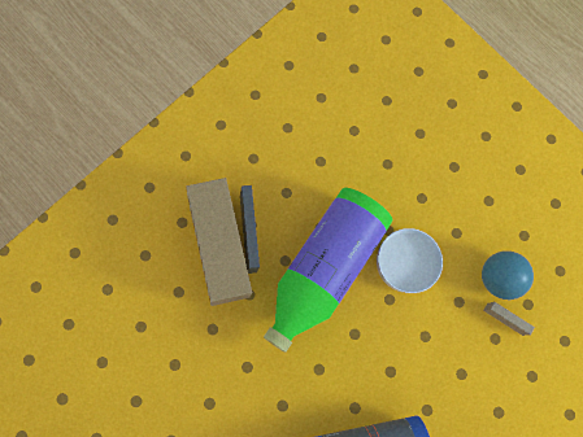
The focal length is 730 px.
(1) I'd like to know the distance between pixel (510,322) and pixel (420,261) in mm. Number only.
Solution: 122
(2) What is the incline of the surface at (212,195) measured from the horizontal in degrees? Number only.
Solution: 0
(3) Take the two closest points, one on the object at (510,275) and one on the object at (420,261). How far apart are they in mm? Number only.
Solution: 46
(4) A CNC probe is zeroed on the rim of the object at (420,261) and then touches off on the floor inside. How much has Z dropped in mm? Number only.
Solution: 17
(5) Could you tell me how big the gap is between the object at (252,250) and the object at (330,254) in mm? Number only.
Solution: 27
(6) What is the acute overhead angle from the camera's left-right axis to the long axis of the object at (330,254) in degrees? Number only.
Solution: 56
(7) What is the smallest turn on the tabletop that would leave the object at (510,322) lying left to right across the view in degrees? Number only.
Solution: 32
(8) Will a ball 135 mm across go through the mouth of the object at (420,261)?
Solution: no
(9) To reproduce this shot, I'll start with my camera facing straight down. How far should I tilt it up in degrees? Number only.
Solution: 12
